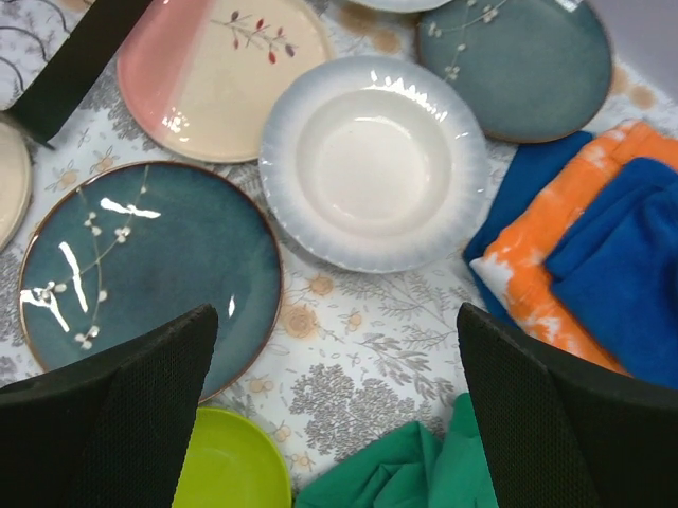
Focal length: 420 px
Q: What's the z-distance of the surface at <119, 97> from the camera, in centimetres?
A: Its depth is about 40.4 cm.
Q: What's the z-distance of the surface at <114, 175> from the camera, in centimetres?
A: Somewhere near 36.1 cm.
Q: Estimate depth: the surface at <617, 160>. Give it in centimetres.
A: Close to 37.8 cm.
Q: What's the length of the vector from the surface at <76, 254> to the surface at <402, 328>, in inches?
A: Somewhere around 11.6 in.
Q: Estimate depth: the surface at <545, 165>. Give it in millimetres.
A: The surface at <545, 165> sits about 409 mm away.
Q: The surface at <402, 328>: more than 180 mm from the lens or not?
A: Yes
